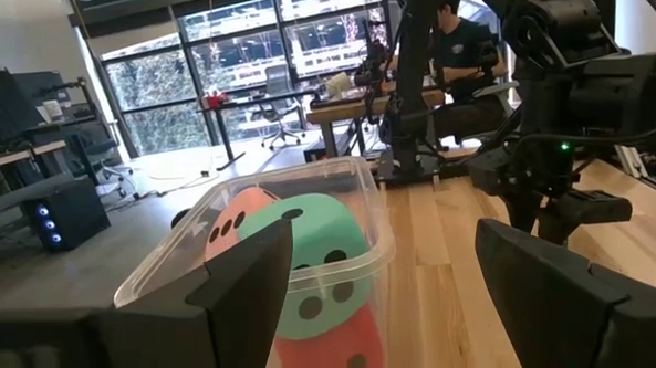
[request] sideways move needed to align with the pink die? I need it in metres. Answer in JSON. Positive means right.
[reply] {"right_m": -0.109}
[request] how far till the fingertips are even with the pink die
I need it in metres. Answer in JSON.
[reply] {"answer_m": 0.211}
